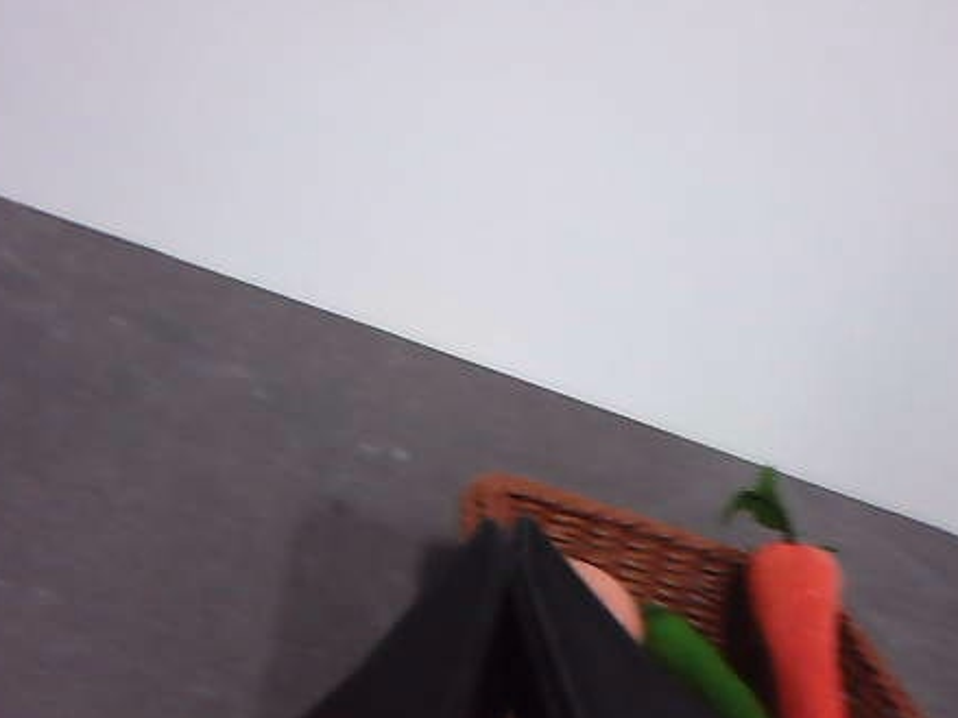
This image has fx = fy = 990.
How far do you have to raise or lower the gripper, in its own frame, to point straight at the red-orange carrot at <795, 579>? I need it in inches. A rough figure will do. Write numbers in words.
Down: eight inches.
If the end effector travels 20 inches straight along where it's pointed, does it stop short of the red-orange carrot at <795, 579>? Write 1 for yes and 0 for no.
0
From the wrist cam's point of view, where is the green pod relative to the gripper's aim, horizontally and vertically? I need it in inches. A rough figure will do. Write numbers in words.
Right: three inches, down: eight inches.
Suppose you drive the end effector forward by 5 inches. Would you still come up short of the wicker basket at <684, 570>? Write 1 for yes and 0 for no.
1
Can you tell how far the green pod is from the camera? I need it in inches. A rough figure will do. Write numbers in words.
Seventeen inches.
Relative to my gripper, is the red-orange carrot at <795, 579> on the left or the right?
Right.
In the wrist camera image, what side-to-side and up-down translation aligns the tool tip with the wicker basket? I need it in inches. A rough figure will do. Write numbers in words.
Right: three inches, down: eight inches.
